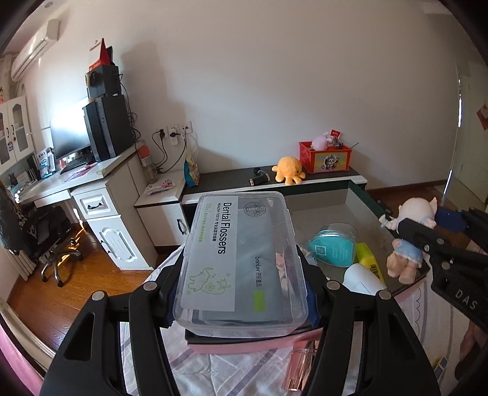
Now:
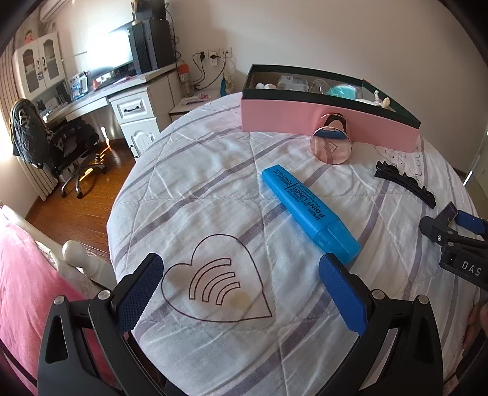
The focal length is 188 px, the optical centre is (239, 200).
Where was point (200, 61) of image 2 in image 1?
[160, 140]
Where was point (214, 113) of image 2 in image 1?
hidden
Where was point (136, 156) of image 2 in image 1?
[108, 251]
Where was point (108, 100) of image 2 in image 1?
[71, 193]
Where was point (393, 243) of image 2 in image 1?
out of view
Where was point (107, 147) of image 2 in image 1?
[81, 229]
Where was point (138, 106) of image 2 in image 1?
[100, 202]
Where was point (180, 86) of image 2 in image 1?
[143, 171]
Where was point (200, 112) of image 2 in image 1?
hidden
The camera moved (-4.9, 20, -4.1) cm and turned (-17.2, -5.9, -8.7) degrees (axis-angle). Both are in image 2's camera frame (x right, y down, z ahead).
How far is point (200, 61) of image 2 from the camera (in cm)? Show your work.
Same point in image 1: (160, 140)
Lens distortion: too large to triangulate
Depth ~ 107.4 cm
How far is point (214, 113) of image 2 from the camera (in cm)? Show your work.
Same point in image 1: hidden, so can't triangulate
Depth ~ 27.6 cm
